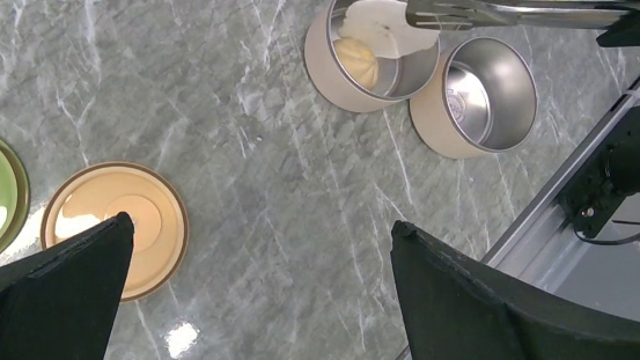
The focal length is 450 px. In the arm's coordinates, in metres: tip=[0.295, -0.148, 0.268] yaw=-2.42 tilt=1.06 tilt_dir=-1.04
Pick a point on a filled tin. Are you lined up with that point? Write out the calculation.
Filled tin: pixel (340, 86)
Where the gripper would land if lowered straight down: (178, 236)
Gap right in the image ≈ 0.134 m
Gap up in the image ≈ 0.135 m
Image right, in the arm's axes = (cos(yaw), sin(yaw)) = (cos(-2.42), sin(-2.42)) = (-0.751, -0.661)
Image up, in the arm's axes = (-sin(yaw), cos(yaw)) = (0.661, -0.751)
Move = gap right × image right + gap up × image up = 0.134 × (-0.751, -0.661) + 0.135 × (0.661, -0.751) = (-0.011, -0.190) m
Goal = tip + move = (0.295, -0.148) + (-0.011, -0.190) = (0.284, -0.338) m
Length of the move = √((-0.011)² + (-0.190)²) = 0.190 m
Lined up (within 0.02 m)? 0.190 ≥ 0.02, so no
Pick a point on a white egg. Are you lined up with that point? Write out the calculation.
White egg: pixel (382, 15)
Where the gripper would land if lowered straight down: (178, 236)
Gap right in the image ≈ 0.157 m
Gap up in the image ≈ 0.191 m
Image right, in the arm's axes = (cos(yaw), sin(yaw)) = (cos(-2.42), sin(-2.42)) = (-0.751, -0.661)
Image up, in the arm's axes = (-sin(yaw), cos(yaw)) = (0.661, -0.751)
Move = gap right × image right + gap up × image up = 0.157 × (-0.751, -0.661) + 0.191 × (0.661, -0.751) = (0.008, -0.247) m
Goal = tip + move = (0.295, -0.148) + (0.008, -0.247) = (0.303, -0.395) m
Length of the move = √(0.008² + (-0.247)²) = 0.247 m
Lined up (within 0.02 m)? 0.247 ≥ 0.02, so no
